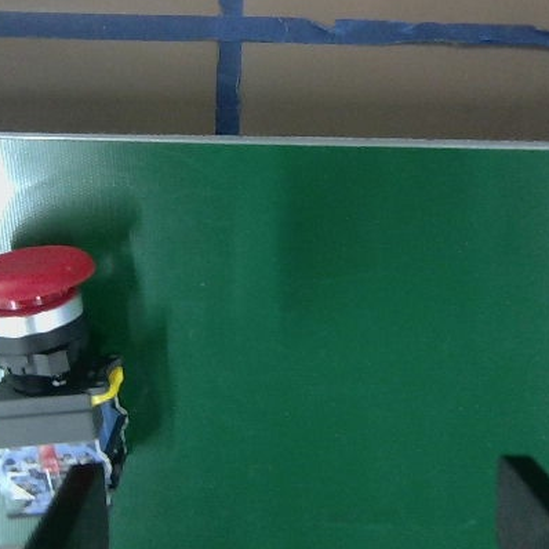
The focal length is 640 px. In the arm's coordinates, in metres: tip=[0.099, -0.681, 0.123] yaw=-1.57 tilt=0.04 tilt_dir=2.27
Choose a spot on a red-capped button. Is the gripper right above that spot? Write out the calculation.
Red-capped button: pixel (33, 279)
Where the gripper would land: (290, 391)
Error right in the image: about -0.073 m
Error up in the image: about 0.045 m
Image right, in the arm's axes = (cos(yaw), sin(yaw)) = (cos(-1.57), sin(-1.57)) = (0.001, -1.000)
Image up, in the arm's axes = (-sin(yaw), cos(yaw)) = (1.000, 0.001)
Move = error right * image right + error up * image up = -0.073 * (0.001, -1.000) + 0.045 * (1.000, 0.001) = (0.045, 0.073) m
New position = tip + move = (0.099, -0.681) + (0.045, 0.073) = (0.144, -0.608) m
Distance to move = sqrt(0.045^2 + 0.073^2) = 0.086 m
Lined up (within 0.02 m)? 0.086 >= 0.02, so no
